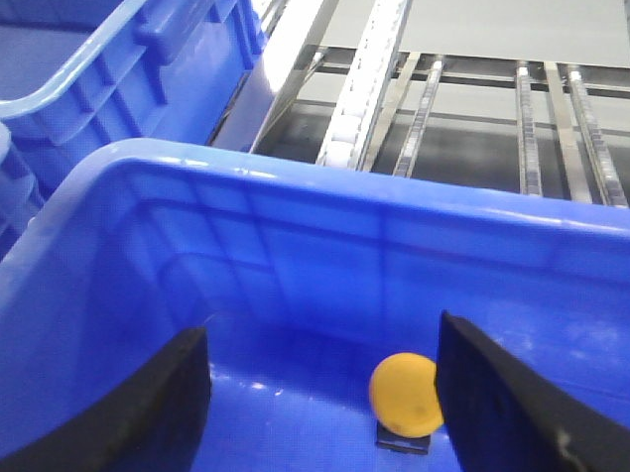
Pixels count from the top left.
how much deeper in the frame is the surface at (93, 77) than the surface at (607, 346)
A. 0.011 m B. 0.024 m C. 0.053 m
C.
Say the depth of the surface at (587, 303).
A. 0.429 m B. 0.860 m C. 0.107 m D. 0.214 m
D.
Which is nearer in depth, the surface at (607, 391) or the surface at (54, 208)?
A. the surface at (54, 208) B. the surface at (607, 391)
A.
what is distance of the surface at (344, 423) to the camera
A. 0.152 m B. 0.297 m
B.
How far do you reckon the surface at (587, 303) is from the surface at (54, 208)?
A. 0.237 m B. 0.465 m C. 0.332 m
A.
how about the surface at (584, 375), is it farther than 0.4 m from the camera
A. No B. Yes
A.
